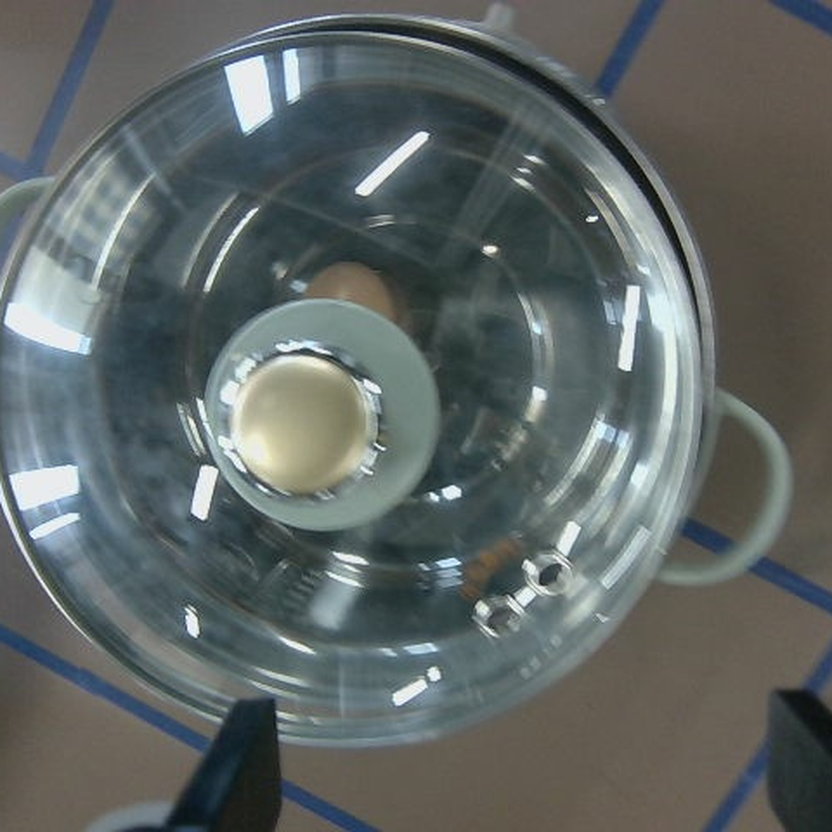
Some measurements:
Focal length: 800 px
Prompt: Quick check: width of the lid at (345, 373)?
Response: roughly 242 mm

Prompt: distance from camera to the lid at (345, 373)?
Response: roughly 220 mm

